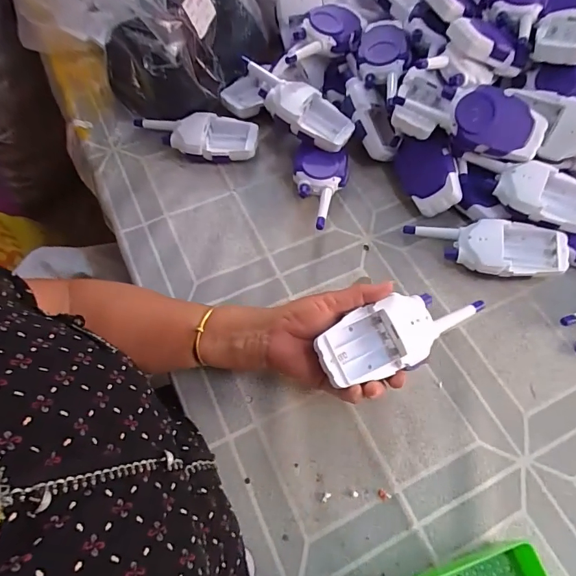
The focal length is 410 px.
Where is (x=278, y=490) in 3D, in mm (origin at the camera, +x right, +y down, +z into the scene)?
(-8, 176, 359)

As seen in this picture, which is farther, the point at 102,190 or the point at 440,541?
the point at 102,190

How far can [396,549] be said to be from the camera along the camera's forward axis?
34.1 cm

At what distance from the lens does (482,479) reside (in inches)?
14.30

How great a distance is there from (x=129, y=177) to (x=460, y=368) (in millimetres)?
434

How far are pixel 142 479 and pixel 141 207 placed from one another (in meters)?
0.330

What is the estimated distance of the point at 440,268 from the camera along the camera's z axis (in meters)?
0.464

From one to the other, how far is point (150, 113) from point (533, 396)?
54.1cm

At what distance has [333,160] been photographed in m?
0.486

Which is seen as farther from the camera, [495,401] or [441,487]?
[495,401]

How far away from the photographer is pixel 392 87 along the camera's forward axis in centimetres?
49.8

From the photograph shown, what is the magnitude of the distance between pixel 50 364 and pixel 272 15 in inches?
20.64

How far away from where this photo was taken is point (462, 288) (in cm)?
45.3

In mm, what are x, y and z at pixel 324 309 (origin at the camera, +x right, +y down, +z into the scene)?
(31, 19, 359)

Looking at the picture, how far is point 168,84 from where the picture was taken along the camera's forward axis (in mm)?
505

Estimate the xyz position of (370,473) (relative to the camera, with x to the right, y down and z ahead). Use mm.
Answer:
(73, 165, 368)

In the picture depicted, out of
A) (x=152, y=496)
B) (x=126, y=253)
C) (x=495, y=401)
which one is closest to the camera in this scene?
(x=152, y=496)

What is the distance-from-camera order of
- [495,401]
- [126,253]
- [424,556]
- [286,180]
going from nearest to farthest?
[424,556], [495,401], [126,253], [286,180]

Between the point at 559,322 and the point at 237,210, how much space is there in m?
0.372

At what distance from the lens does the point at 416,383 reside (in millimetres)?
402

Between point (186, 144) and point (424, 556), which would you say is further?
point (186, 144)

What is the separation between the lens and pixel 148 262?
0.458 meters

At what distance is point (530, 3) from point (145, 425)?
56.9 cm
